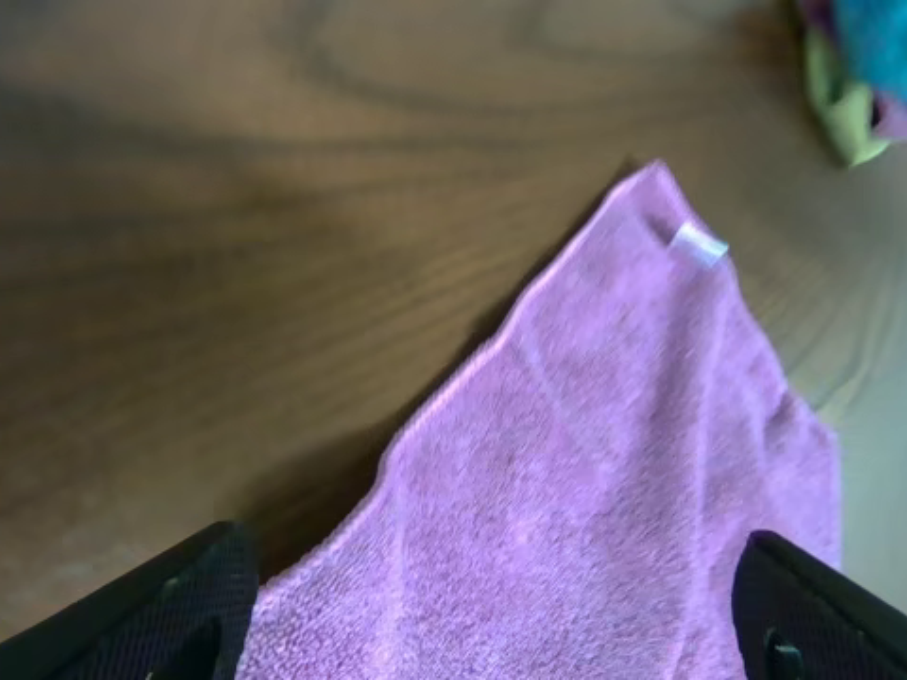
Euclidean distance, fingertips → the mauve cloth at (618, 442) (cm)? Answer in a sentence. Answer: The mauve cloth at (618, 442) lies roughly 14.1 centimetres from the fingertips.
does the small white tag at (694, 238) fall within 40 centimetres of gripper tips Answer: Yes
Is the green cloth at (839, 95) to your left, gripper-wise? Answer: No
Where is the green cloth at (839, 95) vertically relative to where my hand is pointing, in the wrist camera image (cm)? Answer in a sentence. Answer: To bring the jaws onto the green cloth at (839, 95) vertically in the wrist view, the gripper should travel 4.0 centimetres up.
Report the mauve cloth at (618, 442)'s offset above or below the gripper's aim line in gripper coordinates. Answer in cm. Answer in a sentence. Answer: The TCP, moving up or down in the gripper's frame to center on the mauve cloth at (618, 442), needs to go 6.2 centimetres down.
